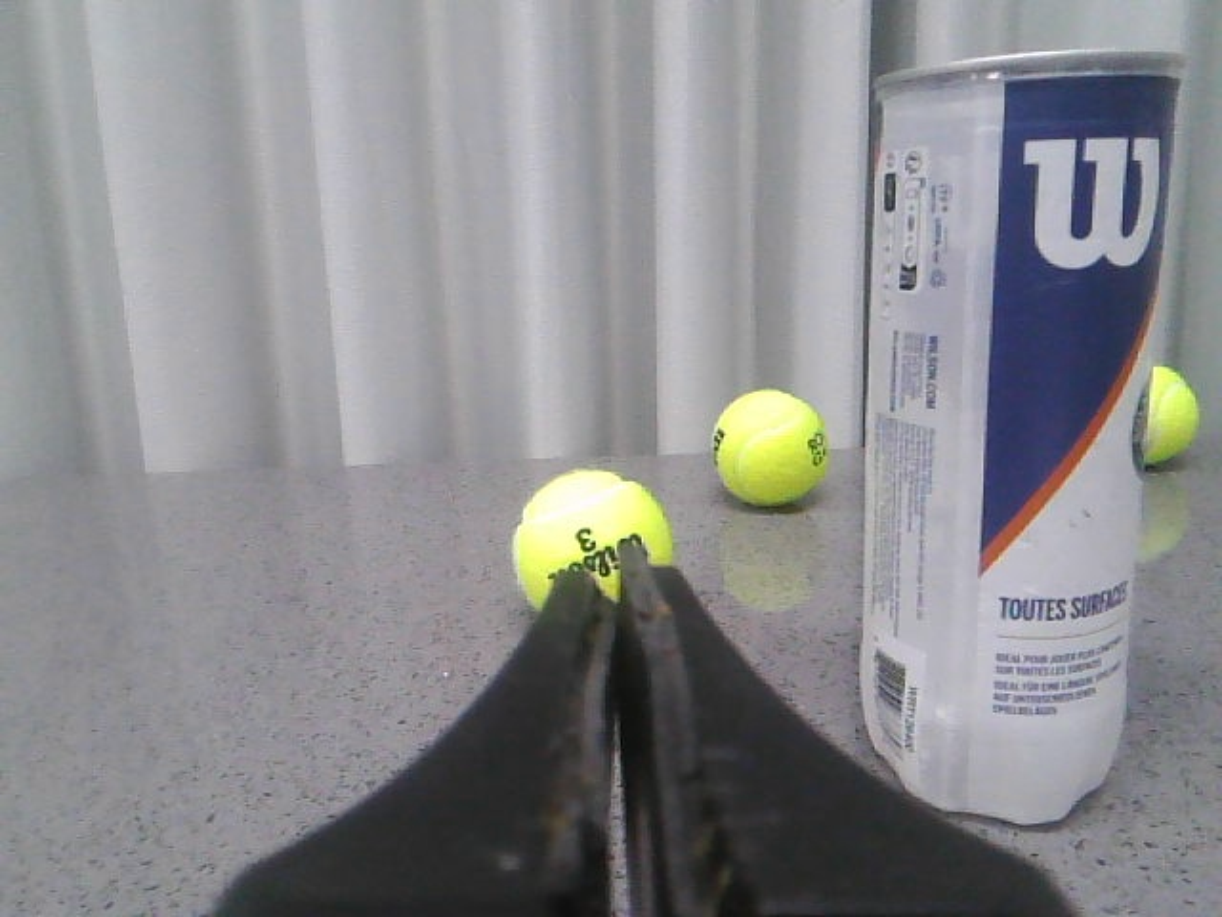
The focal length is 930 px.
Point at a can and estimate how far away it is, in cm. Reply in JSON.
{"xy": [1024, 163], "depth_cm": 22.3}
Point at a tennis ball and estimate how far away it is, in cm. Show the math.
Position in the image: (770, 440)
Edge pixels: (770, 390), (770, 505)
Size in the image = 505 - 390 = 115 px
True size ≈ 6.7 cm
Distance = focal length * true size / size in the image = 930 * 6.7 / 115 = 54.2 cm
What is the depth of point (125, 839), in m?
0.282
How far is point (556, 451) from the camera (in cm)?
68.4
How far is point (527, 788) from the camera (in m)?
0.069
